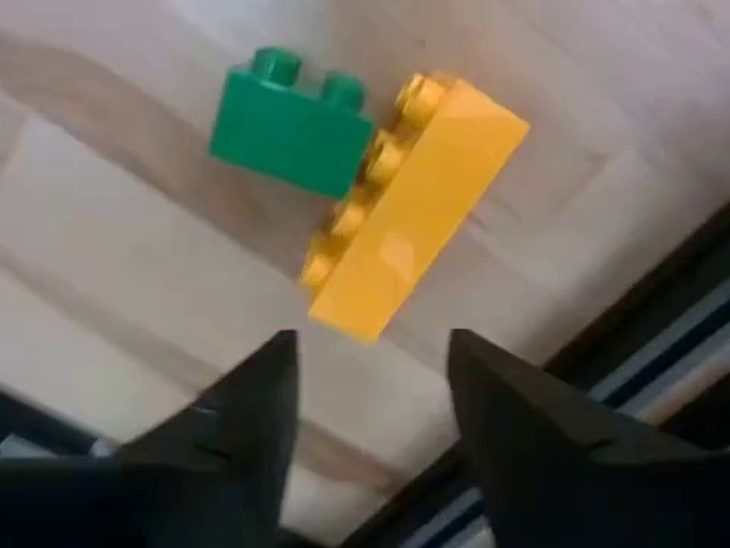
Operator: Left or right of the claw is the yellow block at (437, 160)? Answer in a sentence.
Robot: The lateral correction needed for the yellow block at (437, 160) is to the right.
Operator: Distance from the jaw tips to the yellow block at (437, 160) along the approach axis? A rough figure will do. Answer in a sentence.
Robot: The fingertips would draw level with the yellow block at (437, 160) after a forward move of 0.02 m.
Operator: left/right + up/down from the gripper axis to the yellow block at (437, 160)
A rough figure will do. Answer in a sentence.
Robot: To center the yellow block at (437, 160) on the tool axis, the gripper moves 0.01 m right and 0.04 m up.
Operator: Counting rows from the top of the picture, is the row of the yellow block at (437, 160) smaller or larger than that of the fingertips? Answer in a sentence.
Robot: The row number is smaller for the yellow block at (437, 160).
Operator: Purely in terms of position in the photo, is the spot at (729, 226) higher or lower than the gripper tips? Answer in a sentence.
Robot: The spot at (729, 226) is higher in the photo.
